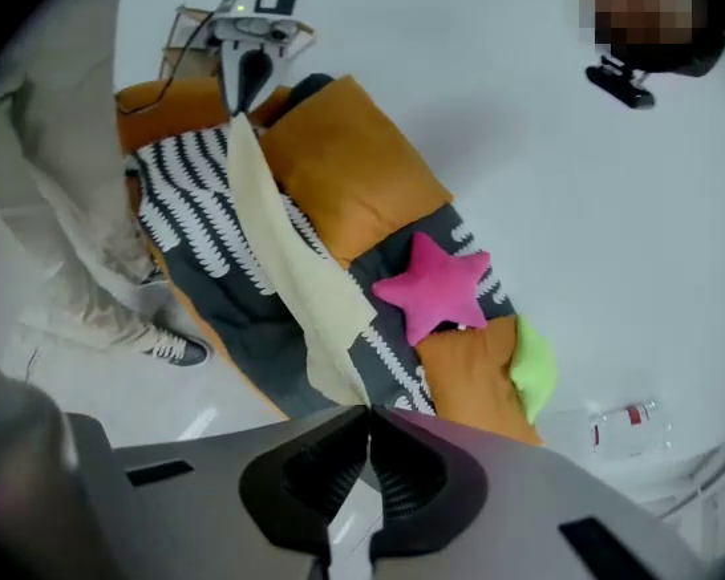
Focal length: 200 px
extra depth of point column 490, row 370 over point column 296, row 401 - 0.140 meters.
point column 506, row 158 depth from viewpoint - 0.456 meters.
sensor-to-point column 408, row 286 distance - 0.580 meters.
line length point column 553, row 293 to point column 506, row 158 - 0.482 meters.
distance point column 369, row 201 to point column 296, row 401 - 0.505 meters.
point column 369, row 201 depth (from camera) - 0.493 meters.
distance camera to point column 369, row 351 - 0.520 meters.
